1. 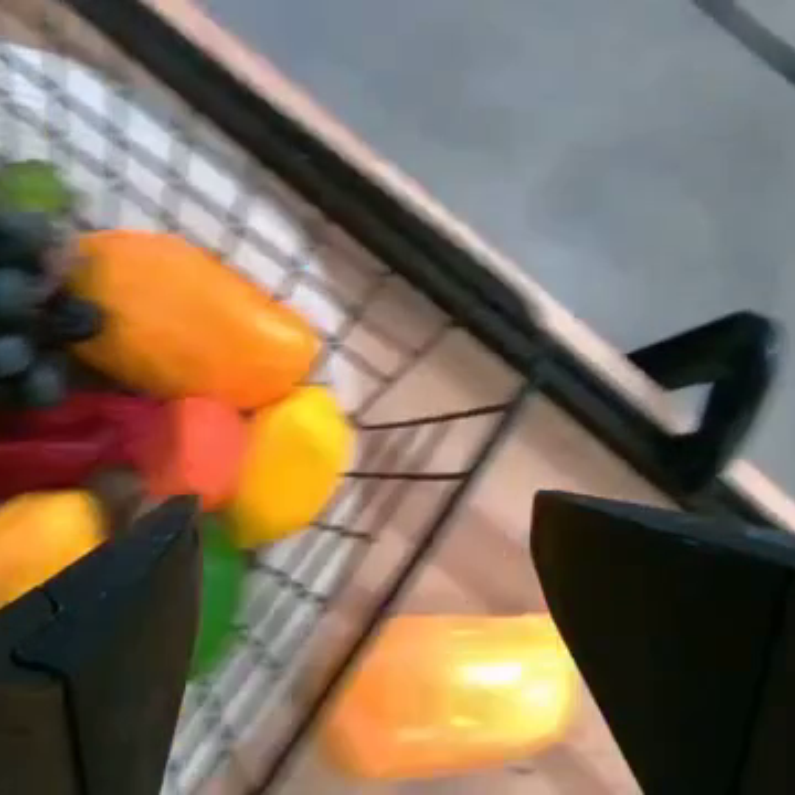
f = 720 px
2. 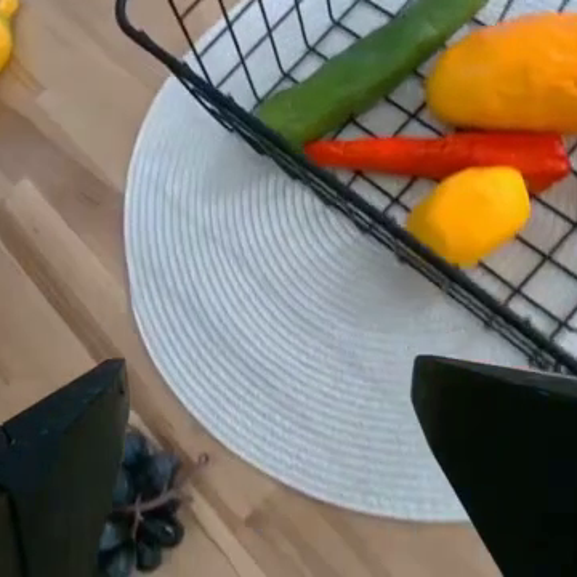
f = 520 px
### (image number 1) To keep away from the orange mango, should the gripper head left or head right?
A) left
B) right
B

